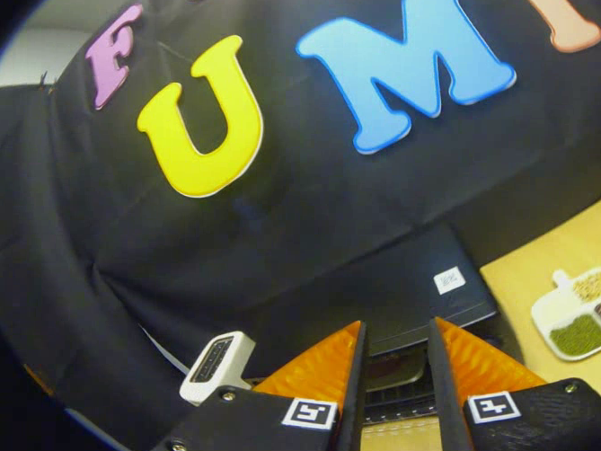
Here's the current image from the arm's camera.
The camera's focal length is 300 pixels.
From where the picture was taken, the divided dish at x=590, y=312 is about 22.7cm away.
The distance from the camera to the spot at x=565, y=53 comes out to 28.1cm.
In the real scene, the spot at x=207, y=32 and the spot at x=559, y=234 are separated by 91.8cm, point to point.
Along the camera's viewing axis, the spot at x=417, y=72 is 40.5cm out.
A straight line from the spot at x=163, y=152 to the spot at x=565, y=53 would be 87.5cm long.
